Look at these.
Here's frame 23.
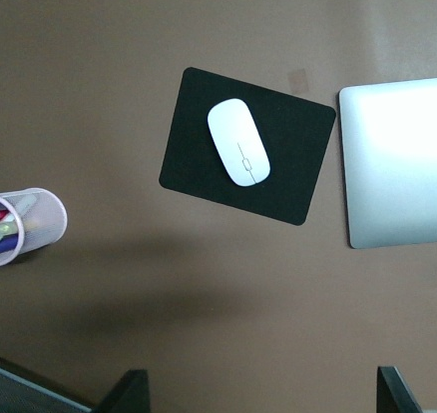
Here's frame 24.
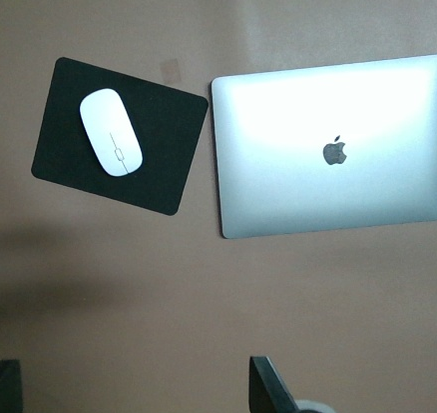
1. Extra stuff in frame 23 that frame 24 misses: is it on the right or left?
Left
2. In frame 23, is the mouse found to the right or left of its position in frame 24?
Right
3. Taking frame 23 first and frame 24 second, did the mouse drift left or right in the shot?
Left
